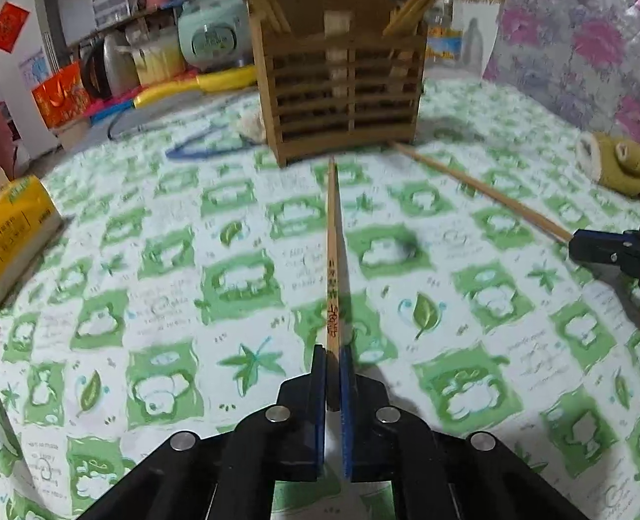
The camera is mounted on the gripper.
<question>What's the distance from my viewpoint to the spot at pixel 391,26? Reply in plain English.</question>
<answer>Measured from the camera, the spot at pixel 391,26 is 197 mm away.</answer>
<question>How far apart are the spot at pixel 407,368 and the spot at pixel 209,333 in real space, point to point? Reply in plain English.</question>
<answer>The distance from the spot at pixel 407,368 to the spot at pixel 209,333 is 100 mm.</answer>
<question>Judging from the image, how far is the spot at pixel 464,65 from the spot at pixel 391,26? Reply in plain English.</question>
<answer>The distance of the spot at pixel 464,65 from the spot at pixel 391,26 is about 777 mm.</answer>
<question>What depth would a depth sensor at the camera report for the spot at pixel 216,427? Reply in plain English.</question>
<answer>The range from the camera to the spot at pixel 216,427 is 114 mm.</answer>
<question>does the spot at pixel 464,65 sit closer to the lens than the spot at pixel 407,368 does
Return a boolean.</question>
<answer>False</answer>
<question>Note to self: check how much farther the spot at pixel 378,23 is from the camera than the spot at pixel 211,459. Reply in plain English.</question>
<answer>Taking the spot at pixel 211,459 as the reference, the spot at pixel 378,23 is farther away by 168 mm.</answer>
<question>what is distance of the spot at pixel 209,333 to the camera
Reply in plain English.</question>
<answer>The distance from the camera to the spot at pixel 209,333 is 148 mm.</answer>
